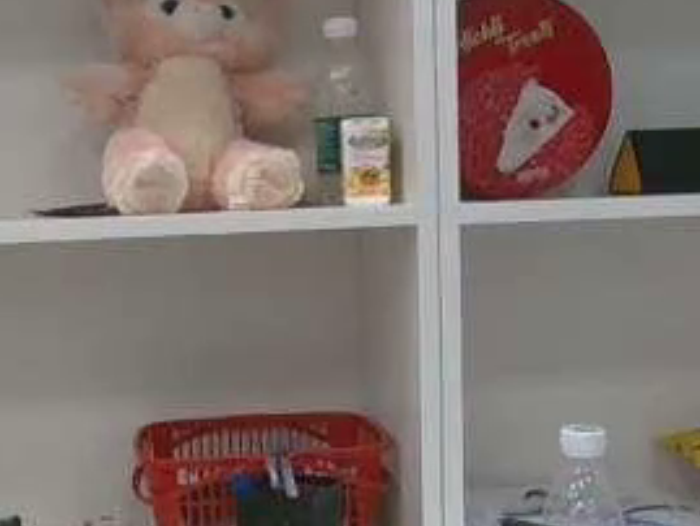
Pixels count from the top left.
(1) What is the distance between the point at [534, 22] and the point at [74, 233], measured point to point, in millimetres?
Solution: 534 millimeters.
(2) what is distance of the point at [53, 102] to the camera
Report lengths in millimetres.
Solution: 1057 millimeters.
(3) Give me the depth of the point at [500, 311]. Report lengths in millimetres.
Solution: 1185 millimeters.
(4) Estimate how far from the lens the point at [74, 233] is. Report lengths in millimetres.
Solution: 847 millimeters.
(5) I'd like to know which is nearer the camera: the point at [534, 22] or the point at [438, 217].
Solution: The point at [438, 217].
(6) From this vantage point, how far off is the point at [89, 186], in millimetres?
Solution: 1075 millimeters.
